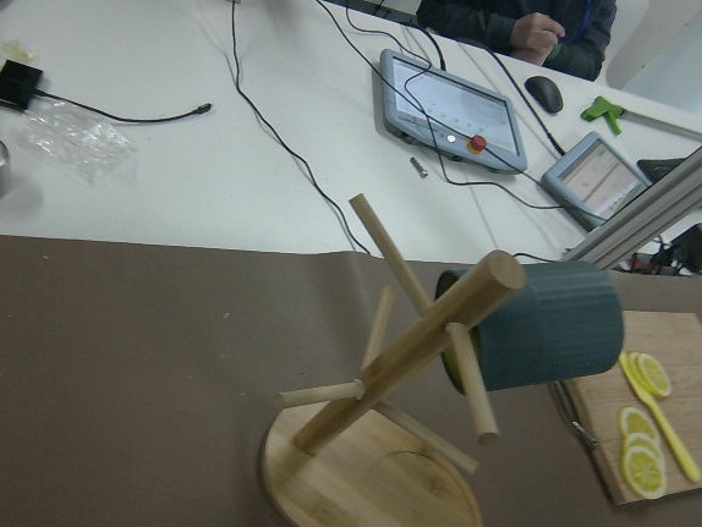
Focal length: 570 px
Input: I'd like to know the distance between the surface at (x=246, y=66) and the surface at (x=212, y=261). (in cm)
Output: It's about 44.7 cm.
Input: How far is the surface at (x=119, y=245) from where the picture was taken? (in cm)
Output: Approximately 51.7 cm.
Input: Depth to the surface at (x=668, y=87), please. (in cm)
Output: The depth is 251.7 cm.
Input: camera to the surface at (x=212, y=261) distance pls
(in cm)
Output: 56.3 cm from the camera.
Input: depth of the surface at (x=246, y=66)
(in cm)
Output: About 89.0 cm.
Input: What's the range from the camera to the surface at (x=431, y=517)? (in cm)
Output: 54.6 cm from the camera.
